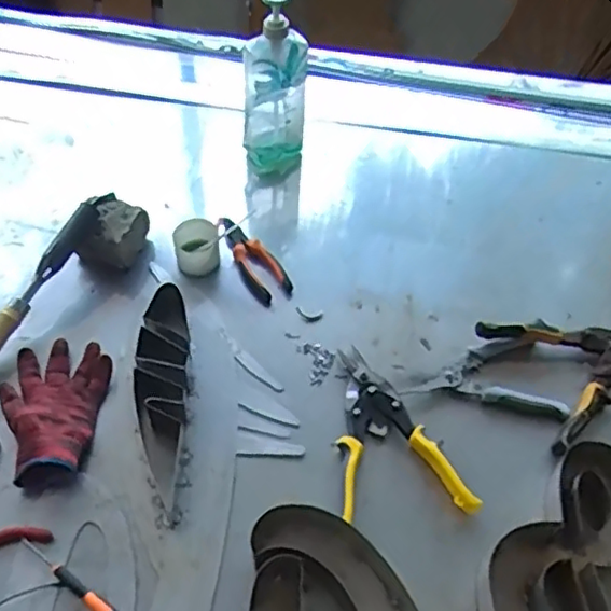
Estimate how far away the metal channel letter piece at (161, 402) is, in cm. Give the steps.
Endpoints: (174, 284), (166, 514)
Physical size: about 27.7 cm
Size in the image = sqrt((174 - 166)^2 + (514 - 284)^2) = 230 px
Focal length: about 680 px
Depth = focal length * physical size / size in the image = 680 * 27.7 / 230 = 81.9 cm
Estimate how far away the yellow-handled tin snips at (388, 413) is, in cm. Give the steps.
Endpoints: (352, 347), (351, 522)
Physical size: about 20.5 cm
Size in the image = sqrt((352 - 351)^2 + (522 - 347)^2) = 175 px
Depth = focal length * physical size / size in the image = 680 * 20.5 / 175 = 79.7 cm
